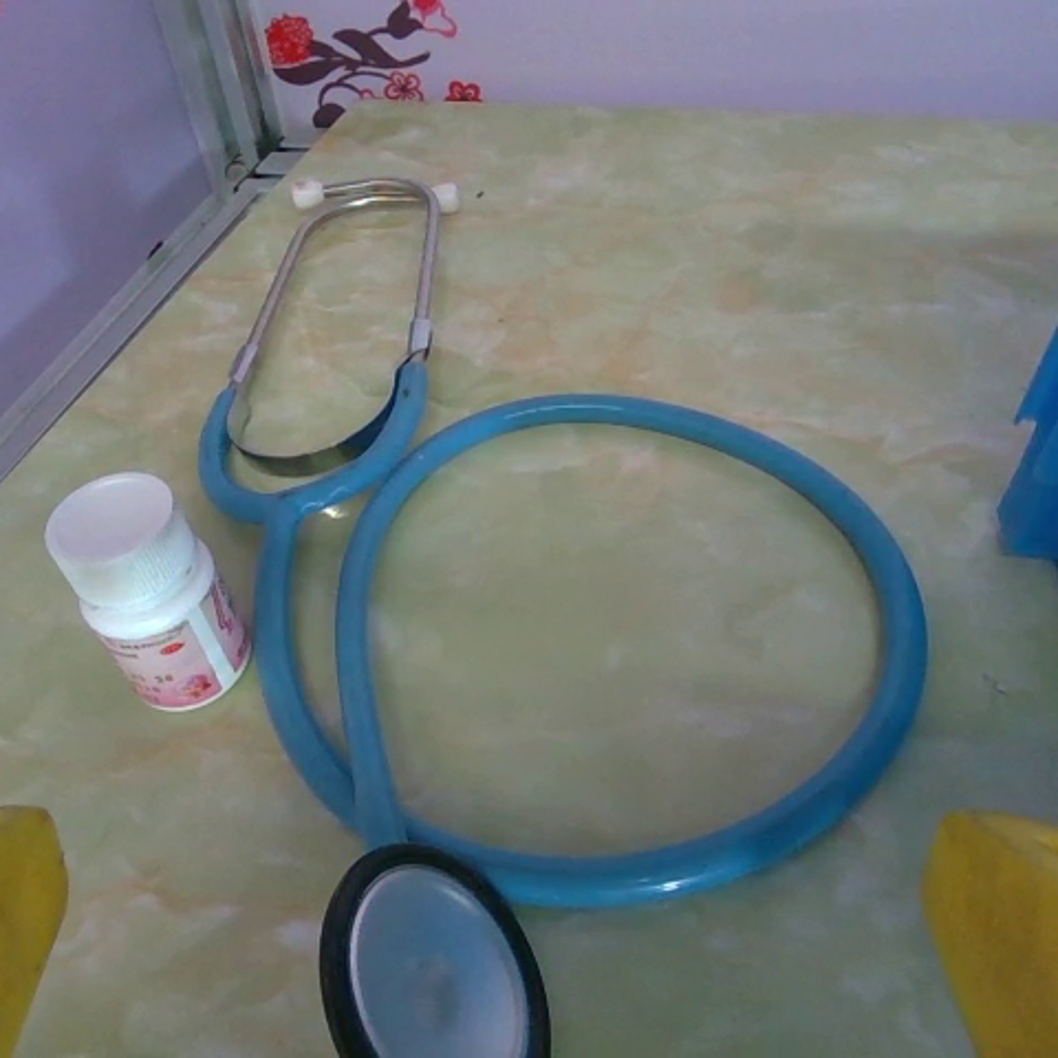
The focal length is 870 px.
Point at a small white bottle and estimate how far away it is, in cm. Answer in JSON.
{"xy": [120, 541], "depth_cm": 16.6}
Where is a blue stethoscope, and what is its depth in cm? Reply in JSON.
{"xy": [428, 970], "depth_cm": 13.9}
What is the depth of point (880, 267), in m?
0.297
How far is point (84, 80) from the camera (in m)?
0.368
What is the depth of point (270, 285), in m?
0.322
